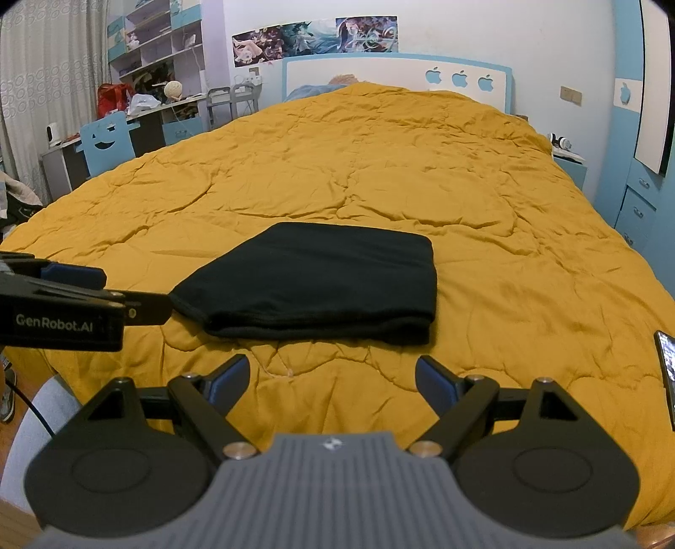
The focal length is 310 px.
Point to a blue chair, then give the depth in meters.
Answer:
(108, 142), 1.604 meters

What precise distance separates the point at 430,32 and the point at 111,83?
299.6 cm

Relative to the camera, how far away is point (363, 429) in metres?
0.201

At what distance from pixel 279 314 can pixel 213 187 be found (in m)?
0.574

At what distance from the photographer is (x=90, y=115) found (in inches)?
77.76

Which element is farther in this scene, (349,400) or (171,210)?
(171,210)

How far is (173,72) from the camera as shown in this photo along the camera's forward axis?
2.143 m

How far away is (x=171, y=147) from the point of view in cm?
95.4

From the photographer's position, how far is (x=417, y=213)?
1.736 ft

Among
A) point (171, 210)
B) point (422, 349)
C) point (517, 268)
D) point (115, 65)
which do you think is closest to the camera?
point (422, 349)

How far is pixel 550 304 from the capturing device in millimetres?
291

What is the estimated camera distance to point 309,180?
0.703 m

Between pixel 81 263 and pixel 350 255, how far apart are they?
394 millimetres

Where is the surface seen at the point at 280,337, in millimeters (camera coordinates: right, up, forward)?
(-46, -45, 262)

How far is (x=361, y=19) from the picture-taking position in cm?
158.5

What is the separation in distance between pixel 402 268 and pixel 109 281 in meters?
0.345

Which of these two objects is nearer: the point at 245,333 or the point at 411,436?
the point at 411,436

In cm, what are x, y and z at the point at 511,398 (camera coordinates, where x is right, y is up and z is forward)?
(5.6, -3.6, 8.4)
